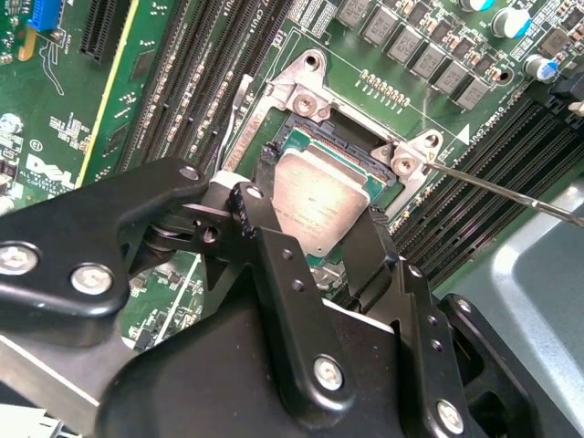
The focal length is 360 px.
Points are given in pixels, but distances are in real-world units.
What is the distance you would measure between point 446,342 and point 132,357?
0.235 feet

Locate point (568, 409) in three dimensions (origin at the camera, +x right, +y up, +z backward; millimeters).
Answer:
(91, -63, -118)

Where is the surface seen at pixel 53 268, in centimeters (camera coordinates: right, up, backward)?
(-4.0, -0.9, -6.0)

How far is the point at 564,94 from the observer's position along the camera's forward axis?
11.7cm

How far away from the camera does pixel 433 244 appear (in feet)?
0.554

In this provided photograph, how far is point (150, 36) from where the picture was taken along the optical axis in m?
0.111

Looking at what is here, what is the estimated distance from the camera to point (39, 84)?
13.8 centimetres

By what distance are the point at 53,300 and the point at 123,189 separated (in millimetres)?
36

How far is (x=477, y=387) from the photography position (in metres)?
0.096

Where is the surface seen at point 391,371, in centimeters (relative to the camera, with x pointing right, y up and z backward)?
(2.3, -3.5, -8.0)

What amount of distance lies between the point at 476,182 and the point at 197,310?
0.156m

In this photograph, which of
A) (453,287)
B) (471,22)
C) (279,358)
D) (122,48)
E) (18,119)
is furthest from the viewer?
(453,287)

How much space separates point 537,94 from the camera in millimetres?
125

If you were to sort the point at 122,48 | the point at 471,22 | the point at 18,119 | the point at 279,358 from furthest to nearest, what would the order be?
the point at 18,119 > the point at 471,22 > the point at 122,48 > the point at 279,358

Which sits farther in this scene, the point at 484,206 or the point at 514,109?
the point at 484,206

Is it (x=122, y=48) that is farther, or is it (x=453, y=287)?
(x=453, y=287)

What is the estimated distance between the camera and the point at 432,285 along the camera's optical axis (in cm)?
18.1

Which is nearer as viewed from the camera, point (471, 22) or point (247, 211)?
point (247, 211)

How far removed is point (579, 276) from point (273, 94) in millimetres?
137

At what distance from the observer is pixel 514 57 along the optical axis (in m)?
0.125

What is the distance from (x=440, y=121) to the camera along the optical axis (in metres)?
0.139

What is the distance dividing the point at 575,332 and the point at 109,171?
0.612 ft

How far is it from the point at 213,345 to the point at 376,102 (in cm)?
10.7
